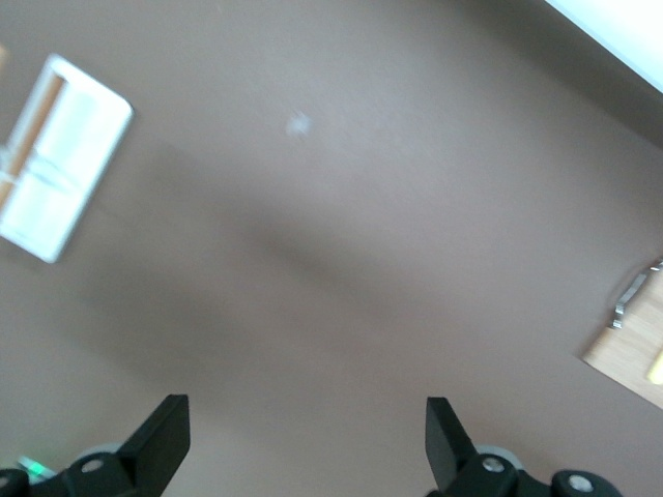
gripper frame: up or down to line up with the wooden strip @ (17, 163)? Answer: You'd move up.
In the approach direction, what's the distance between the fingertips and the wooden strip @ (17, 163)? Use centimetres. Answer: 25.6 centimetres forward.
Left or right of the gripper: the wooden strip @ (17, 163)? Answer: The wooden strip @ (17, 163)? left.
